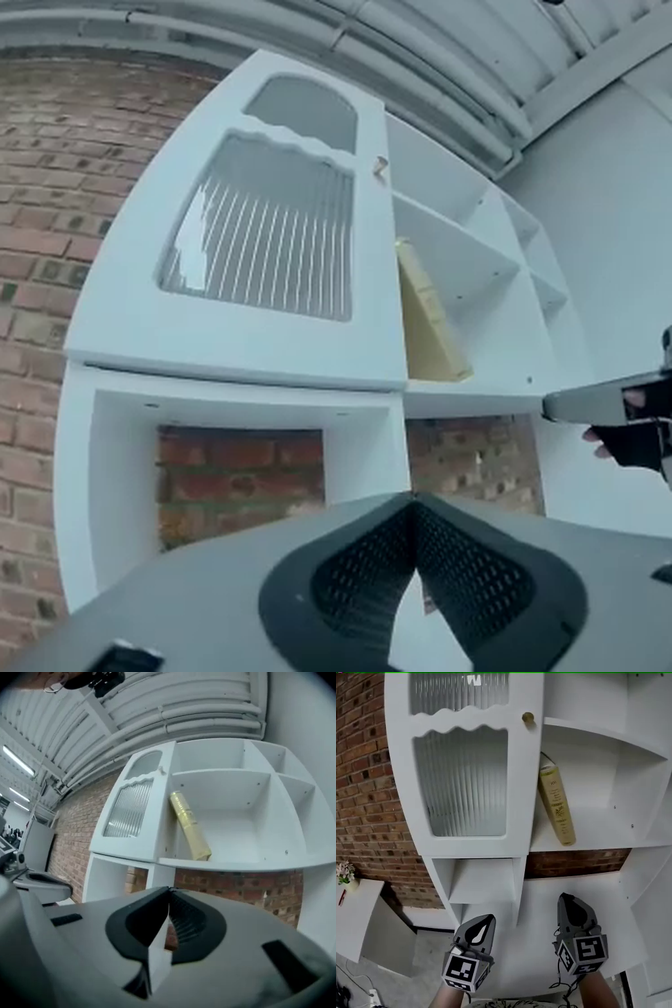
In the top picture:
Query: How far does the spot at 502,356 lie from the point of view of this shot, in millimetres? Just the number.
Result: 562
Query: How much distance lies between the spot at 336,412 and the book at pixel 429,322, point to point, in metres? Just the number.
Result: 0.172
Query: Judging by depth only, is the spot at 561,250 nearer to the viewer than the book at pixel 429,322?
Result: no
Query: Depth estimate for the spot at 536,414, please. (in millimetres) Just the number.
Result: 694
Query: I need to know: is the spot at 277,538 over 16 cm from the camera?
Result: no
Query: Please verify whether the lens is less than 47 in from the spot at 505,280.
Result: yes
